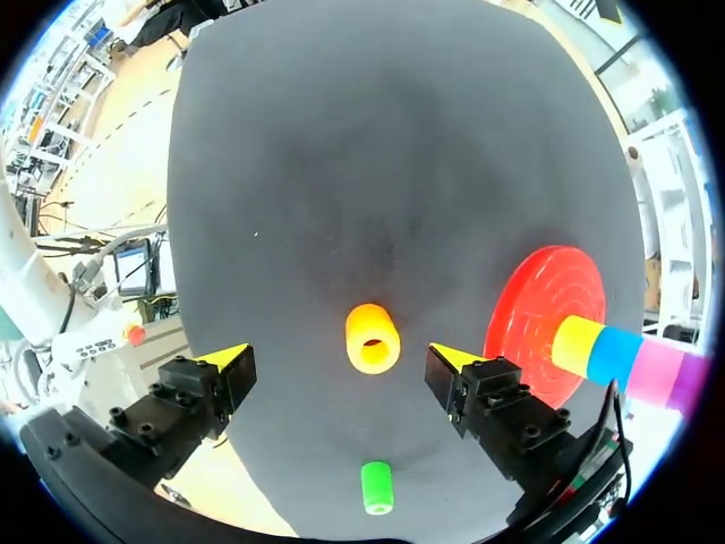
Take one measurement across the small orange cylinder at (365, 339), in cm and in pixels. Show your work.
Physical size ≈ 2.6 cm
Opposite edges: (346, 339), (399, 339)
Size in the image = 399 − 346 = 53 px
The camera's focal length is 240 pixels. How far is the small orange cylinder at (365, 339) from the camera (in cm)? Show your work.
Depth = focal length × physical size / size in the image = 240 × 2.6 / 53 = 11.8 cm
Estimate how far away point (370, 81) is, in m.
0.165
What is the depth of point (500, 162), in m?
0.160
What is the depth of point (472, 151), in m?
0.161
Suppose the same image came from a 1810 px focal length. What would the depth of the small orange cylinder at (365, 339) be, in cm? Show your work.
Depth = focal length × physical size / size in the image = 1810 × 2.6 / 53 = 88.8 cm
